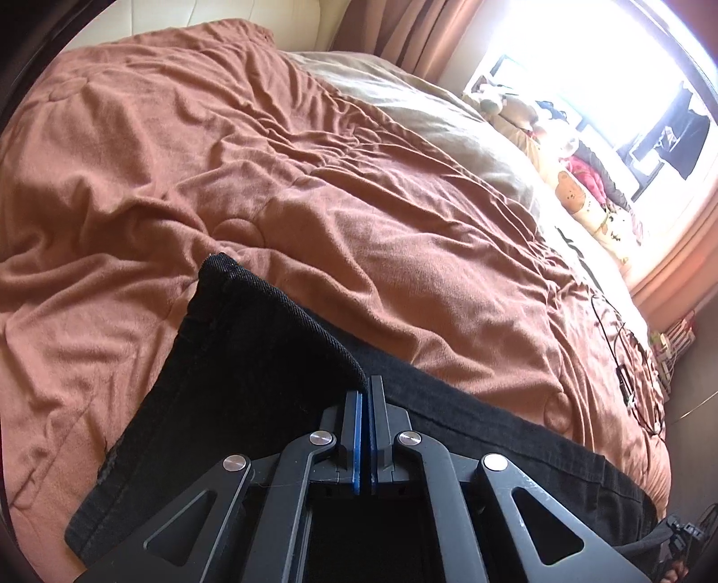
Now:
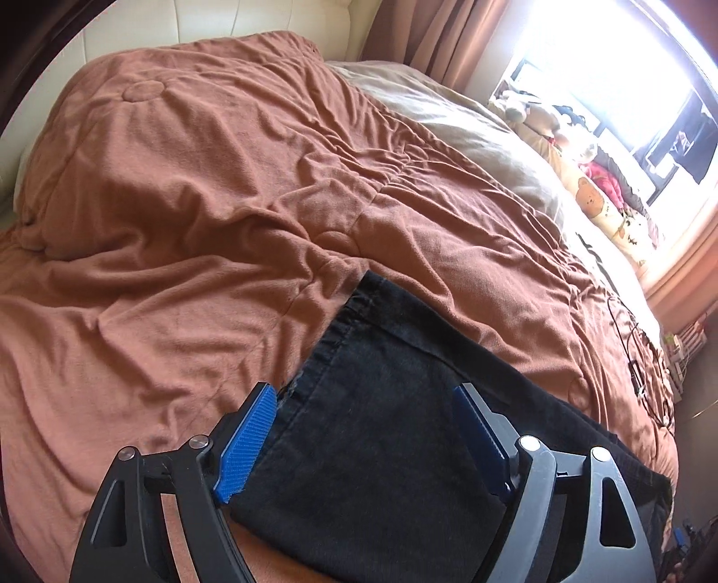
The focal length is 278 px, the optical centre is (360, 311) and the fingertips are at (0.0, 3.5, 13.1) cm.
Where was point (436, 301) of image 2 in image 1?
[351, 300]
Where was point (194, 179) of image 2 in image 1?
[92, 173]
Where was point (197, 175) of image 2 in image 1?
[96, 168]
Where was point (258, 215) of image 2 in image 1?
[142, 204]
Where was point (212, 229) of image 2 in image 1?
[101, 225]
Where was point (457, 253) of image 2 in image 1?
[393, 239]
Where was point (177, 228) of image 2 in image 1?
[73, 225]
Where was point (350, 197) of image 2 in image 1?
[263, 178]
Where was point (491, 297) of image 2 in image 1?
[437, 294]
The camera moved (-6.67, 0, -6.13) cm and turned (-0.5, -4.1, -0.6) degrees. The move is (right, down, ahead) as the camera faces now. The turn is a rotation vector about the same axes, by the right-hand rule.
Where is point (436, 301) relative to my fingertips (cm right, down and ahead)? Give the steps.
Same point in image 1: (351, 300)
Lens distortion: small
Without the rotation = (351, 300) rotated by (0.5, 4.1, 0.6) degrees = (371, 298)
Shift in x = 371 - 436 = -65 px
Pixels from centre = 371 - 360 = 11 px
Depth = (focal length · move right - pixels from centre · move ahead) / shift = (278 · (-6.67) - 11 · (-6.13)) / (-65) = (-1854.26 - (-67.43)) / (-65) = -1786.83 / (-65) = 27.5 cm
Right of the camera ≈ 7.7 cm
Down from the camera ≈ -1.0 cm
Offset = (right, down, depth) - fingertips = (7.7, -1.0, 27.5) - (0.0, 3.5, 13.1) = (7.7, -4.5, 14.4) cm
Between the fingers? no
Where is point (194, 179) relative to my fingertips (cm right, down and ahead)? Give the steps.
Same point in image 1: (92, 173)
Lens distortion: too large to triangulate
Estimated depth ≈ 20.5 cm
Right of the camera ≈ -15.6 cm
Down from the camera ≈ -12.4 cm
Offset = (right, down, depth) - fingertips = (-15.6, -12.4, 20.5) - (0.0, 3.5, 13.1) = (-15.6, -15.9, 7.4) cm
Between the fingers? no
